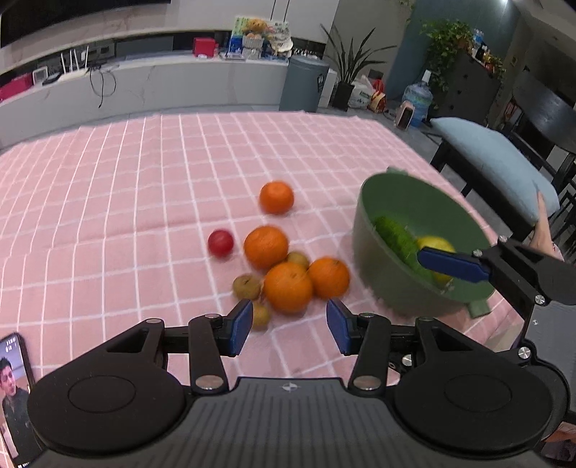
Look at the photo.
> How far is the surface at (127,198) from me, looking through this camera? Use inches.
12.0
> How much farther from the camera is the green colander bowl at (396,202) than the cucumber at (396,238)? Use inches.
2.4
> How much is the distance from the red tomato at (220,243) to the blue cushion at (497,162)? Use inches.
27.3
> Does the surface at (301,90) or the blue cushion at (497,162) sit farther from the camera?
surface at (301,90)
